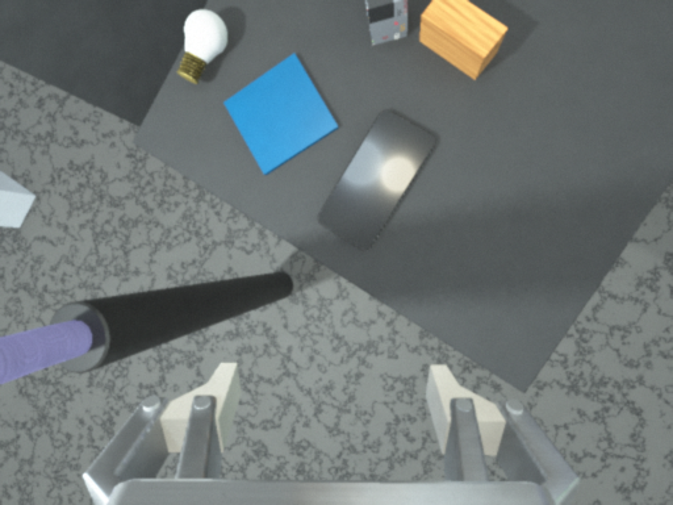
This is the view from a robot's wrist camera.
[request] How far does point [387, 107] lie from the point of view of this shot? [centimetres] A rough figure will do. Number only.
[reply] 43
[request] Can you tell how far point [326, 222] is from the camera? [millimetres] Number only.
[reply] 430
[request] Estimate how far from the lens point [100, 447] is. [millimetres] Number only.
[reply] 1370
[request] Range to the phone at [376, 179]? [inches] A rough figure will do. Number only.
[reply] 17
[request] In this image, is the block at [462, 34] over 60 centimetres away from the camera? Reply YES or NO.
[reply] NO
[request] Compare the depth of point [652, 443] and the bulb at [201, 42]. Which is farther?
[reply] point [652, 443]
